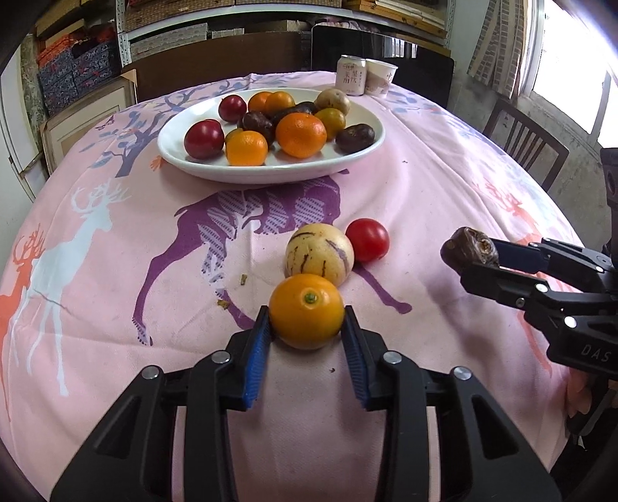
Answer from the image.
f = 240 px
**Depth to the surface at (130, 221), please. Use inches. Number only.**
6.6

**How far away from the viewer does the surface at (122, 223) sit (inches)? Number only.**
6.6

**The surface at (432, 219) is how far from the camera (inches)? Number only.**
7.5

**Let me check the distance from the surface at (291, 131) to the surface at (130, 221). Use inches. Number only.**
6.5

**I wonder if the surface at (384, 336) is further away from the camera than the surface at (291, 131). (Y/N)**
N.

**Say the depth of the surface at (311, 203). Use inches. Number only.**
7.5

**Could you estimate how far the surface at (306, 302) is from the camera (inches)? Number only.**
3.8

